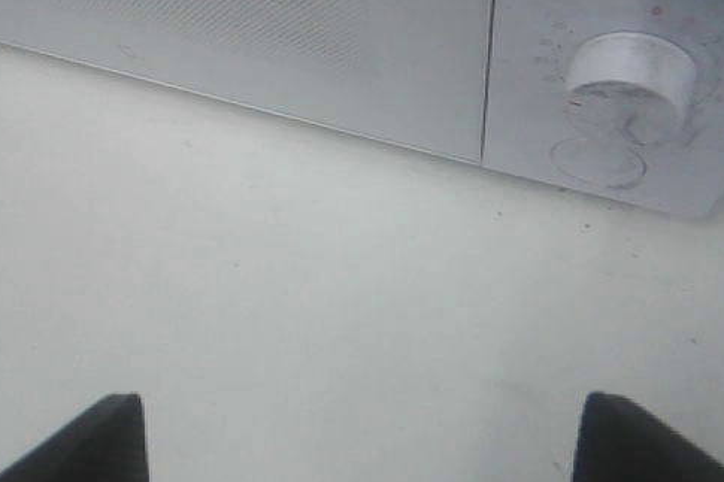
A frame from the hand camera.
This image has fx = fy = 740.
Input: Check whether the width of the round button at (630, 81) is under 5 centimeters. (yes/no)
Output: Yes
